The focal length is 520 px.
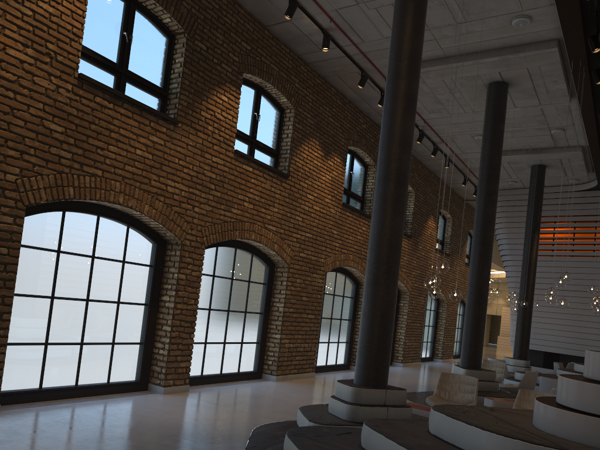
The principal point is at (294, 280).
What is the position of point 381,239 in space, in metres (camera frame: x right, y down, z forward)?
(0.96, -0.45, 5.67)

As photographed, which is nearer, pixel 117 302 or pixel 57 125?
pixel 57 125

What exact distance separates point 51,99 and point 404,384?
351 inches

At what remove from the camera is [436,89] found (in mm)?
10140

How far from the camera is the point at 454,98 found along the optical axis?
34.3 ft

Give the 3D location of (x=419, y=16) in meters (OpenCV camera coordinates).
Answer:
(1.40, -2.96, 5.78)

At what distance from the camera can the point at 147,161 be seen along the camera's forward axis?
272 inches

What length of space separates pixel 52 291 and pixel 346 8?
5993 mm

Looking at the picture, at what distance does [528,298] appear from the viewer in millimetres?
13832

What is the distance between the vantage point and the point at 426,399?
7215 millimetres

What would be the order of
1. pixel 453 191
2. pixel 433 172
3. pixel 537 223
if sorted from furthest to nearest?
pixel 453 191
pixel 433 172
pixel 537 223

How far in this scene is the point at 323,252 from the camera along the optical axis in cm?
1100

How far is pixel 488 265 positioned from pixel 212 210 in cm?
505

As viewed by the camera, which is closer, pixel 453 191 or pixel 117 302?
pixel 117 302

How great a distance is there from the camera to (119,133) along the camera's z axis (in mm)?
6524

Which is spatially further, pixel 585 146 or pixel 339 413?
pixel 585 146

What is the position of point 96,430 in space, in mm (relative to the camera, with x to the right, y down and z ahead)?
(-2019, 1528, 5279)

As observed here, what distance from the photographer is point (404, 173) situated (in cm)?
571

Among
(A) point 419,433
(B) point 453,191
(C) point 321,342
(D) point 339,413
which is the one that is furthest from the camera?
(B) point 453,191

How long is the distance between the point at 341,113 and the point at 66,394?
7948mm

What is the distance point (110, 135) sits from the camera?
6.41 metres

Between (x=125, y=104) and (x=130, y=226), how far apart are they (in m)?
1.61

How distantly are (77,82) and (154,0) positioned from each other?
1789 mm
